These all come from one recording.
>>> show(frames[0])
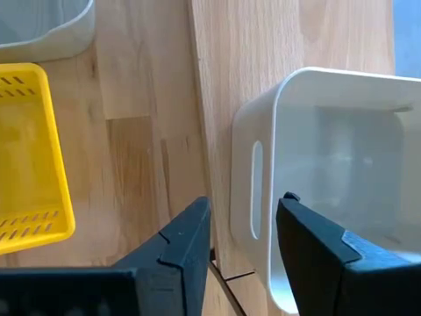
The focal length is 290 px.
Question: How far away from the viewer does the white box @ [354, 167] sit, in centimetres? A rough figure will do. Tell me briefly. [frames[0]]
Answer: Around 28 cm.

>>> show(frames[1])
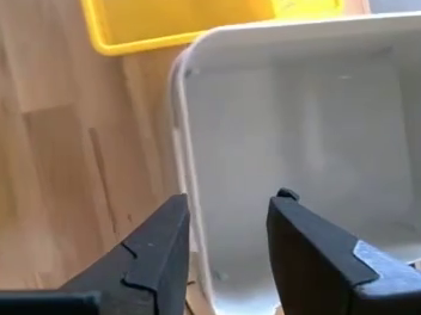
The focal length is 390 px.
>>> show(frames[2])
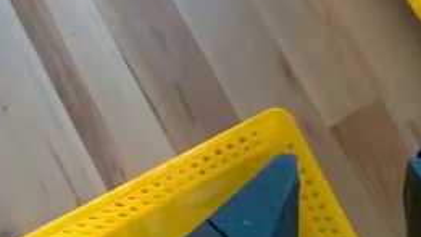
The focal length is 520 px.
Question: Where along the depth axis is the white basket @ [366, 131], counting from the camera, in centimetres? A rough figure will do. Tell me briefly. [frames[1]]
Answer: 32 cm or so.

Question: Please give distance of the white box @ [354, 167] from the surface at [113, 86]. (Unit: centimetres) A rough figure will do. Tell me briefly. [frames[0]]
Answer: Straight line: 24 cm.

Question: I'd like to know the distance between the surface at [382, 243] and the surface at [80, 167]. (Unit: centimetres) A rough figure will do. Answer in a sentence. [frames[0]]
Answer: That's roughly 28 cm.

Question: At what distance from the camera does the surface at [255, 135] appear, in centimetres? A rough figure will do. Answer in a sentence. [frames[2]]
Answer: I'd say 28 cm.

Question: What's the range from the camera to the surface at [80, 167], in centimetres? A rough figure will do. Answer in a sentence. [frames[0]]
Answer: Its depth is about 24 cm.

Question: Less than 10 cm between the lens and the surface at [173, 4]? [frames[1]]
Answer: Nope

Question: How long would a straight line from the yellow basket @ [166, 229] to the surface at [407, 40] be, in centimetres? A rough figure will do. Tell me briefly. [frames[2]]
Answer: Roughly 19 cm in a straight line.

